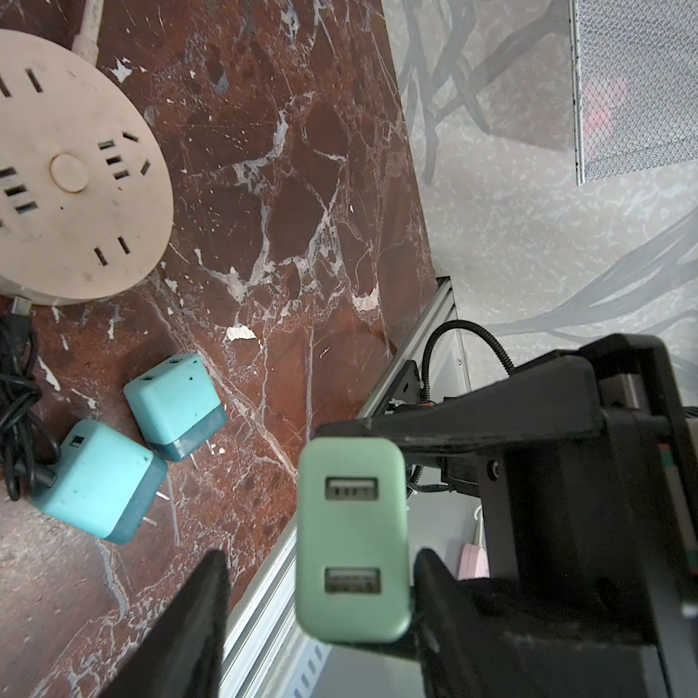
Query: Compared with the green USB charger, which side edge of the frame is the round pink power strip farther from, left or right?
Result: Right
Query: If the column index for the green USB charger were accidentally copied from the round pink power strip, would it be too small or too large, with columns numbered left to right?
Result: Too small
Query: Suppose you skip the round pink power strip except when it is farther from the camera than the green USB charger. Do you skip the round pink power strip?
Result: No
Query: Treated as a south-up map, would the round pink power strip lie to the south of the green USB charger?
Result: Yes
